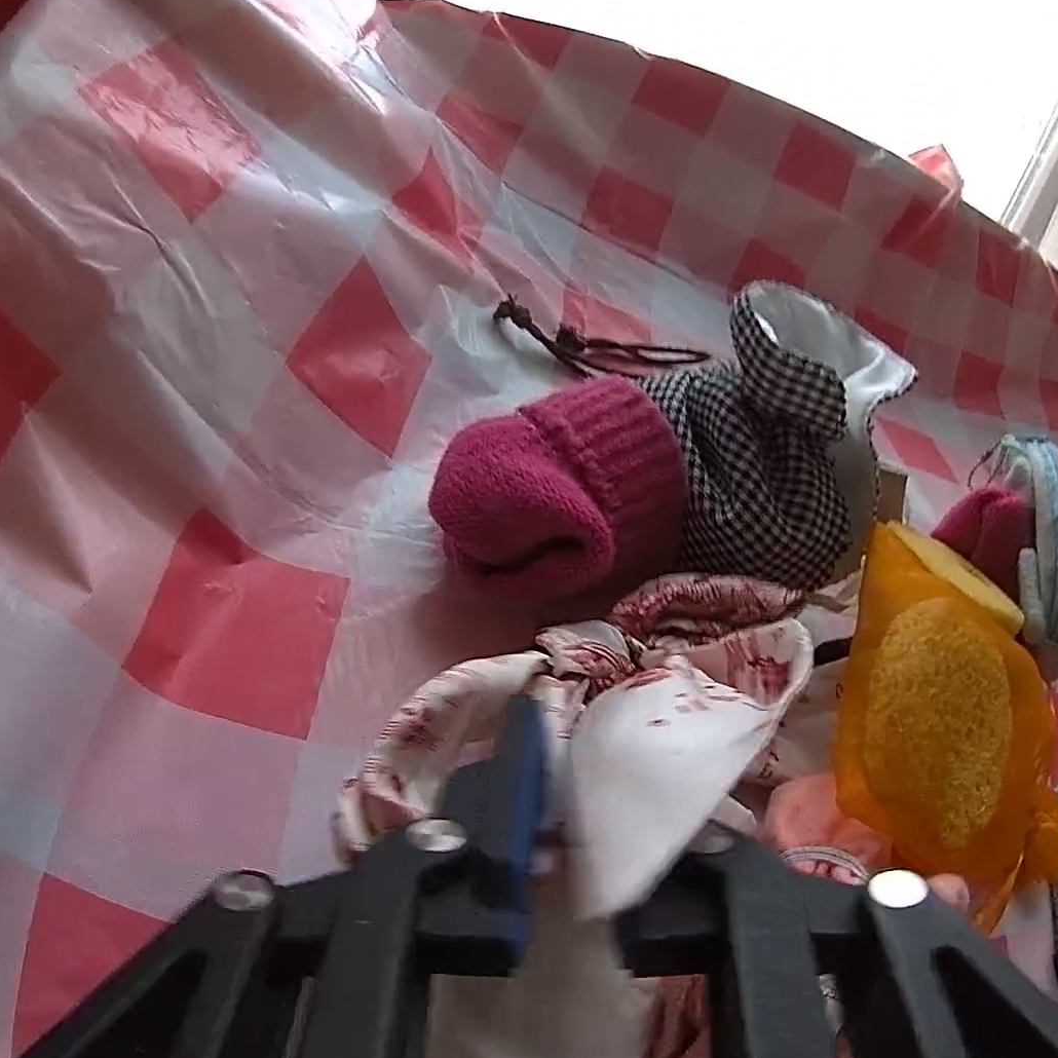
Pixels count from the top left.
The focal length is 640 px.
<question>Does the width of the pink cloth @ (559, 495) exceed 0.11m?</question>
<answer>No</answer>
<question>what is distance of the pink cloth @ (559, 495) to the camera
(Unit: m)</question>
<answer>0.163</answer>
